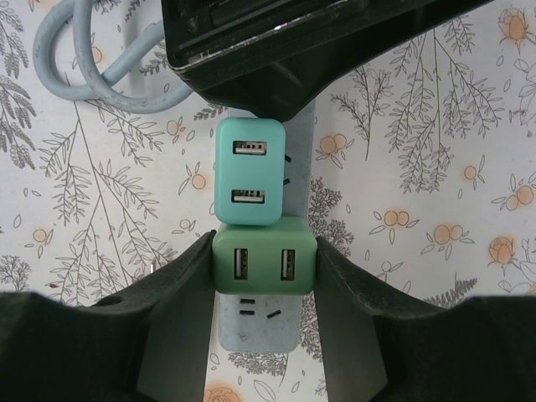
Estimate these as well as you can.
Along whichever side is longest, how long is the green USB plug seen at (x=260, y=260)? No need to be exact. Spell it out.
four centimetres
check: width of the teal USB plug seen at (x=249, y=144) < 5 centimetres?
yes
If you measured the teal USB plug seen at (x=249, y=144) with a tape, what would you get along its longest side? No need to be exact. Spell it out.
four centimetres
